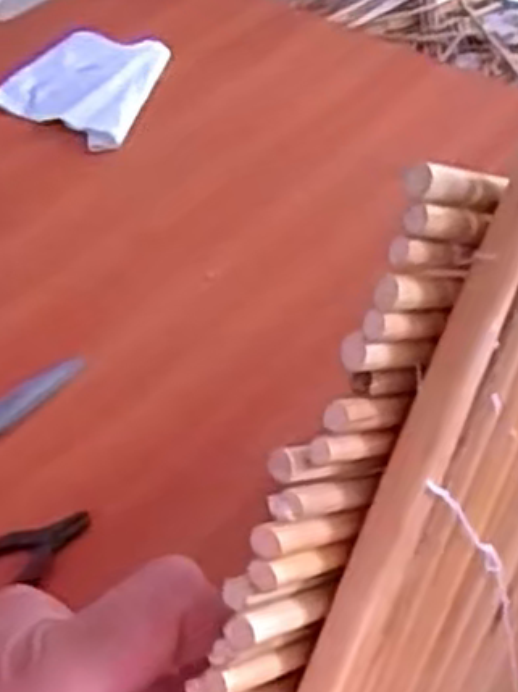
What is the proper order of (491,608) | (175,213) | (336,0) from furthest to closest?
(336,0)
(175,213)
(491,608)

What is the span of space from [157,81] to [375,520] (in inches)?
36.95

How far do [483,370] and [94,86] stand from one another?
96.2 centimetres

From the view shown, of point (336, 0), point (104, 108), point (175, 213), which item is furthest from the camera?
point (336, 0)

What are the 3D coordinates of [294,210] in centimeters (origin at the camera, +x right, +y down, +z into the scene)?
(2.9, -11.2, 91.3)

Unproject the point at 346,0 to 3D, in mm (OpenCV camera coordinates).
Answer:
(140, -561, 1764)

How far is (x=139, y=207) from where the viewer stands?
3.206 feet

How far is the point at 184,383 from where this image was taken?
0.820m

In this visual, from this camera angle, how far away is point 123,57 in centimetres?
117.6

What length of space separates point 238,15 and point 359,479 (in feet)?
3.531

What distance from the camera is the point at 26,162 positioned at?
1.063 metres

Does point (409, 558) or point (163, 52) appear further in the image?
point (163, 52)

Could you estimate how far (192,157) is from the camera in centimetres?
104.0

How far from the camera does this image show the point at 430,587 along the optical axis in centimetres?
28.1

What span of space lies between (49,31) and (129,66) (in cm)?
16.0

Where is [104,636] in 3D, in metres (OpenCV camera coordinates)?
(-0.033, 0.063, 0.252)

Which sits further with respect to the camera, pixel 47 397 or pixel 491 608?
pixel 47 397

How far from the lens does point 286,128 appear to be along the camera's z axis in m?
1.066

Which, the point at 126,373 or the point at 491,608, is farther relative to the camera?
the point at 126,373

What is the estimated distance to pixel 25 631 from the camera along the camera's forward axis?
0.875 ft

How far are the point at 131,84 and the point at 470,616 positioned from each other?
87.9 cm

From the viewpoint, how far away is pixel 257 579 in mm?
245

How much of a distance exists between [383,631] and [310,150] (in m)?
0.784
